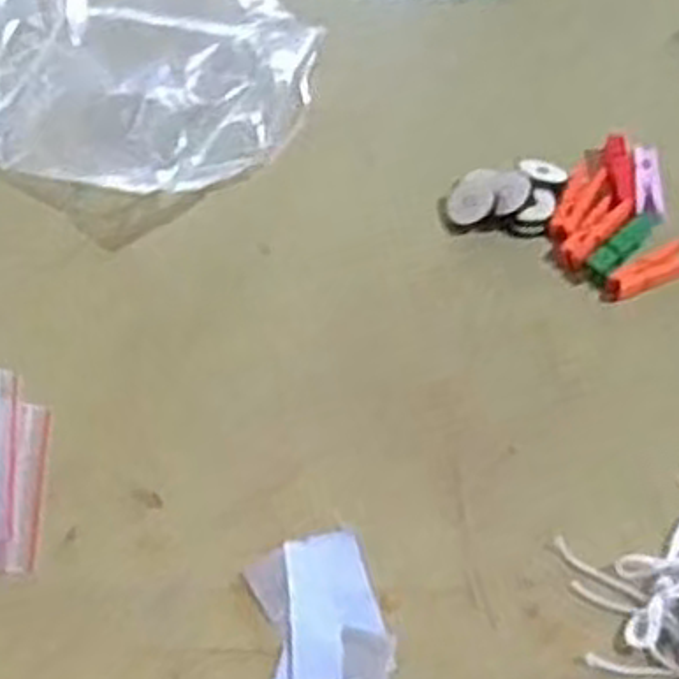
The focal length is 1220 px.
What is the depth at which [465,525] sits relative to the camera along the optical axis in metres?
0.397

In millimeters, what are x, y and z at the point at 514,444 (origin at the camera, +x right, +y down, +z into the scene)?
(59, 35, 417)

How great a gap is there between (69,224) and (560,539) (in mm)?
215

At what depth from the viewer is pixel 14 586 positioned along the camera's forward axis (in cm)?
37.5

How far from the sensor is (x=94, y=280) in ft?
1.466

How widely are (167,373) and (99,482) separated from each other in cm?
4.8

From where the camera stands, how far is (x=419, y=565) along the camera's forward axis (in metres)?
0.387

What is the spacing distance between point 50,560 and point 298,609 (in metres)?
0.080

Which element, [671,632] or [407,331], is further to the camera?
[407,331]

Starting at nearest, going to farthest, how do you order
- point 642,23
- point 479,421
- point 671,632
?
point 671,632, point 479,421, point 642,23

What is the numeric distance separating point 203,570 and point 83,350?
0.316ft

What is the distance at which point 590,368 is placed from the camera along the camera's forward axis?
0.436 m

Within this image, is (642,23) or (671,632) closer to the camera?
(671,632)

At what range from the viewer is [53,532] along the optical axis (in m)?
0.387

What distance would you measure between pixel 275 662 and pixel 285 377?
10.2 cm

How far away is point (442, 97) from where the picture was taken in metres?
0.509

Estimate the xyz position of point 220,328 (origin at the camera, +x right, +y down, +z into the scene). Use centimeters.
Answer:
(-4.3, -0.4, 43.7)

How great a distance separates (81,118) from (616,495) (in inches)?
9.43

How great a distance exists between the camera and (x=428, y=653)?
14.55 inches

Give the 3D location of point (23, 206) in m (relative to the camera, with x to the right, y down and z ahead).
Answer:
(-0.122, -0.051, 0.463)

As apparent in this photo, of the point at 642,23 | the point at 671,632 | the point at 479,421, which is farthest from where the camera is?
the point at 642,23

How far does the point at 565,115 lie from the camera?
0.507 meters
